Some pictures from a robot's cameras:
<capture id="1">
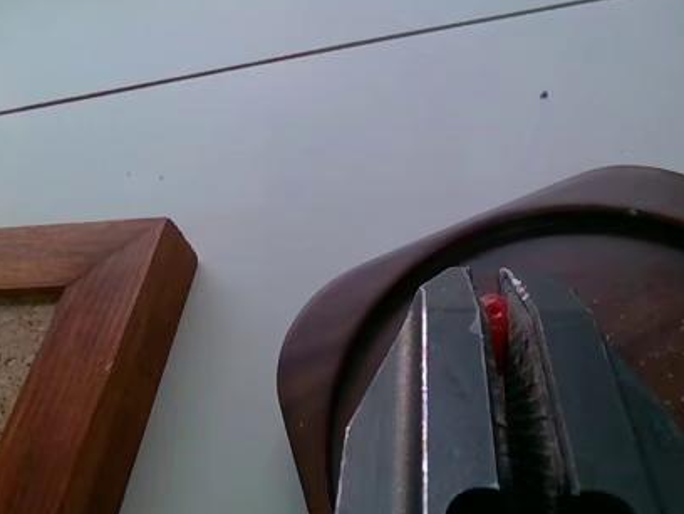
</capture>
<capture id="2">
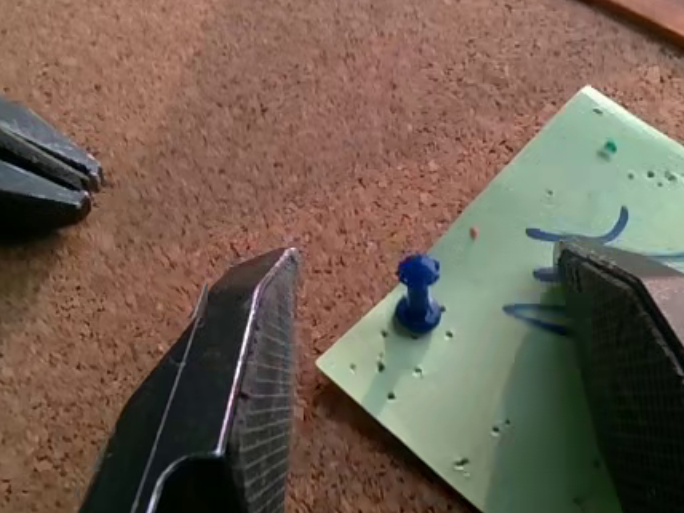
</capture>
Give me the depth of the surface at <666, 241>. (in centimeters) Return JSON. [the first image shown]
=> {"result_cm": 12.7}
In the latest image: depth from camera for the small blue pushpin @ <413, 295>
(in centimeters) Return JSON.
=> {"result_cm": 9.8}
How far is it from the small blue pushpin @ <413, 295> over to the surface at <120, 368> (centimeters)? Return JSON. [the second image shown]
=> {"result_cm": 5.0}
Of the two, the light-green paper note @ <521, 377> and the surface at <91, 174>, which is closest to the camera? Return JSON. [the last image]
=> {"result": "light-green paper note @ <521, 377>"}
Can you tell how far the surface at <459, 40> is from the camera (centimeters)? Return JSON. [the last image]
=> {"result_cm": 14.8}
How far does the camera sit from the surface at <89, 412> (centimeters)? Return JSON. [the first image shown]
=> {"result_cm": 12.1}
